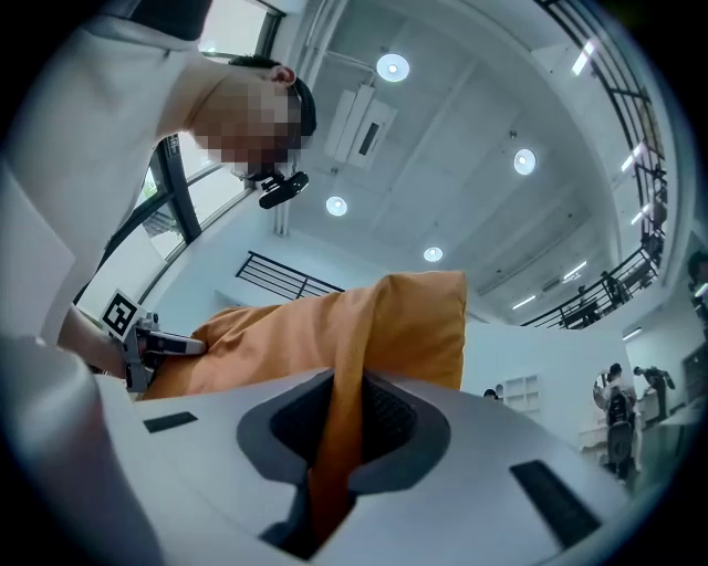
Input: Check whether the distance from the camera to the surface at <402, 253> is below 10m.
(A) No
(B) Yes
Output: (B) Yes
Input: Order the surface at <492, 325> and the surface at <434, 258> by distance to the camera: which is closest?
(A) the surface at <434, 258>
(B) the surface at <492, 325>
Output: (B) the surface at <492, 325>
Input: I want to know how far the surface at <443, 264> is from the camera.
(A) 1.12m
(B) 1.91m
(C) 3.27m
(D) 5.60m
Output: (D) 5.60m
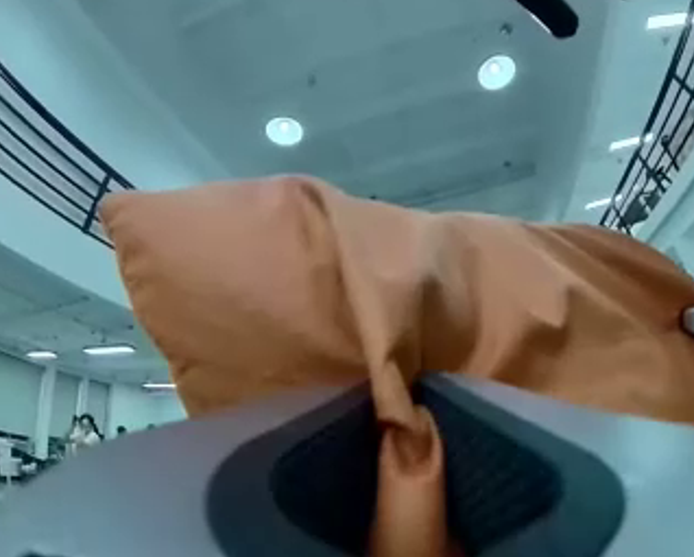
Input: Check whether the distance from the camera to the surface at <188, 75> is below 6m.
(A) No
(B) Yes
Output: (B) Yes
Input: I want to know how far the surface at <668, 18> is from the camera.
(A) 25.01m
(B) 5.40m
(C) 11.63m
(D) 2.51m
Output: (D) 2.51m
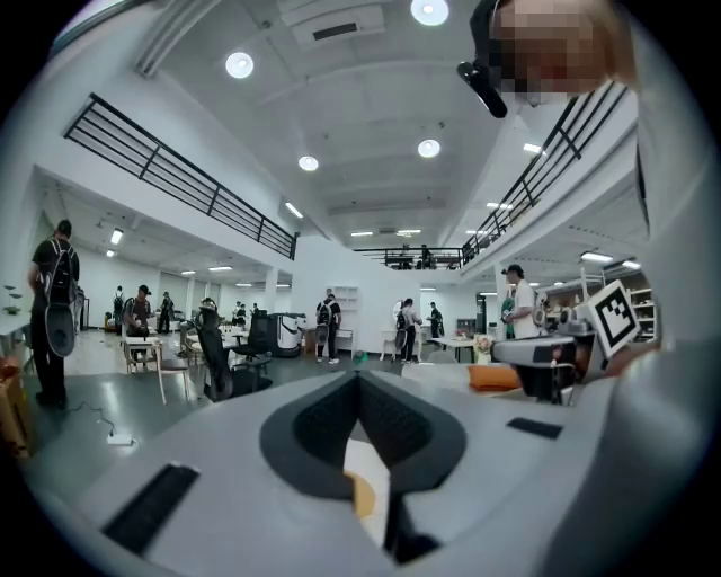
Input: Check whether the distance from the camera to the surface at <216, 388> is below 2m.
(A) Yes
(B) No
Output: (A) Yes
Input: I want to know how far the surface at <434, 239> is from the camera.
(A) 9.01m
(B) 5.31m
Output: (A) 9.01m
